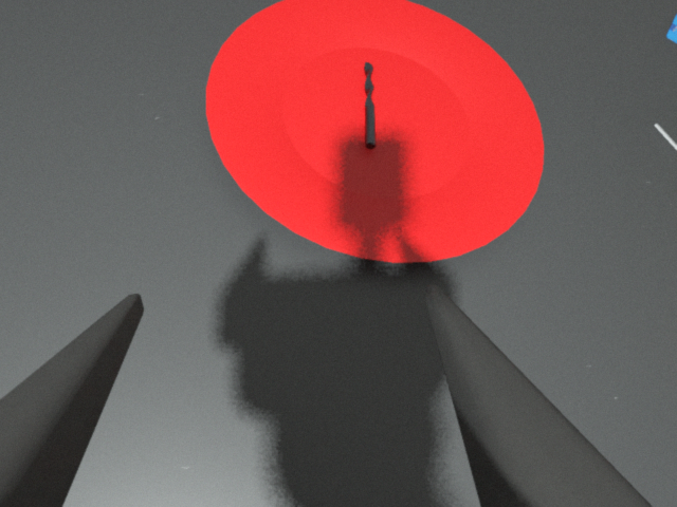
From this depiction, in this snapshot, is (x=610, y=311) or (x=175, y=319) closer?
(x=175, y=319)

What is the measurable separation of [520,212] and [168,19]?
286mm

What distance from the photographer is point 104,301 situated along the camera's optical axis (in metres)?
0.268

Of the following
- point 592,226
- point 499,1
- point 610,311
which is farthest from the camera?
point 499,1

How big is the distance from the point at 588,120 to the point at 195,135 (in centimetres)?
30.1

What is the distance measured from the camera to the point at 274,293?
28.6 centimetres

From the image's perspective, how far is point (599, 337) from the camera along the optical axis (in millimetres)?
311

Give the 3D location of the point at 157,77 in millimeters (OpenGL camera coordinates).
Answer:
(-123, 120, -340)

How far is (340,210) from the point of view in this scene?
12.06 inches

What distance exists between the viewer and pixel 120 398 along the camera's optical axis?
248mm

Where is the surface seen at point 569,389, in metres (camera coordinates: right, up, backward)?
(0.135, -0.079, -0.292)

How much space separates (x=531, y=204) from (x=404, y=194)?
94 millimetres

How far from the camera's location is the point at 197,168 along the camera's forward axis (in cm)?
31.4

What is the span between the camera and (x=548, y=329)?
307 mm

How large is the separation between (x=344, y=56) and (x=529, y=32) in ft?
0.579

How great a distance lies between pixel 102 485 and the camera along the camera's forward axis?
230 mm
